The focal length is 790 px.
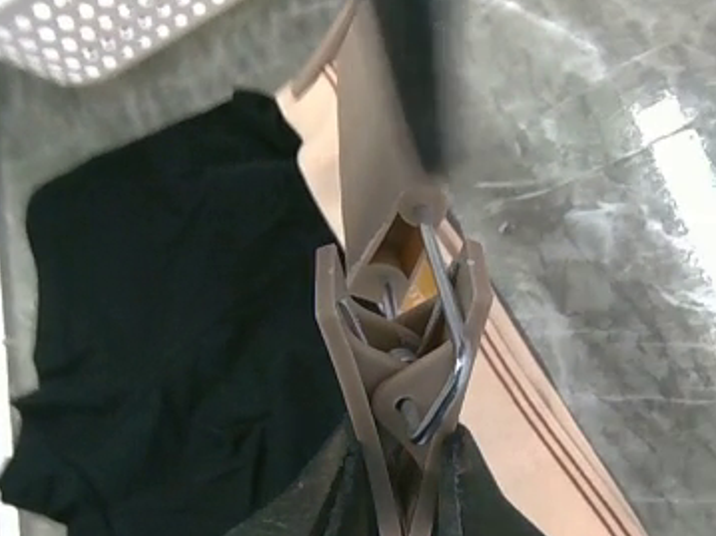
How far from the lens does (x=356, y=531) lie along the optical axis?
0.349ft

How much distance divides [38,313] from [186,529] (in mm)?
147

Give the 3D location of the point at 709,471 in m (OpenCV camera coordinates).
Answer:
(0.116, 0.067, 0.243)

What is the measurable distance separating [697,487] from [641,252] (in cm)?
8.5

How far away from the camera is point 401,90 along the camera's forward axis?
0.114 m

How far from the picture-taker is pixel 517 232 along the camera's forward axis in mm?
302

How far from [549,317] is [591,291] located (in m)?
0.018

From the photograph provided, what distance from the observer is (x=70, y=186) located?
0.419 metres

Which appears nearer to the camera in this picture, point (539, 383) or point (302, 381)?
point (539, 383)

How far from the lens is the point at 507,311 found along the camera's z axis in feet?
0.963

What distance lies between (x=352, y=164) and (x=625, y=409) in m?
0.141

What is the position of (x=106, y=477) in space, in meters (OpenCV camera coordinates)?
(-0.109, 0.091, 0.344)

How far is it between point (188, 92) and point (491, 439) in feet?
0.781

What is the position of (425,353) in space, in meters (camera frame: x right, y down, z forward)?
(0.012, 0.015, 0.134)

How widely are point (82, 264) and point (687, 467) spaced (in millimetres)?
294

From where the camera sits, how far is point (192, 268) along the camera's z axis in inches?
14.29

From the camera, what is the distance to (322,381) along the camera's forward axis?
313 millimetres

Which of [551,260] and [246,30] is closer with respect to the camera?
[551,260]

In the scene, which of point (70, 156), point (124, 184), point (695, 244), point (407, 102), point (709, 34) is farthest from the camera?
point (70, 156)

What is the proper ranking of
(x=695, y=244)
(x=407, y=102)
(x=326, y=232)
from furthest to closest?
(x=326, y=232)
(x=695, y=244)
(x=407, y=102)

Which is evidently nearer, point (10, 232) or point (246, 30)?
point (246, 30)

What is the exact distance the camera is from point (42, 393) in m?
0.382

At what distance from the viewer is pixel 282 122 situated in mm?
366
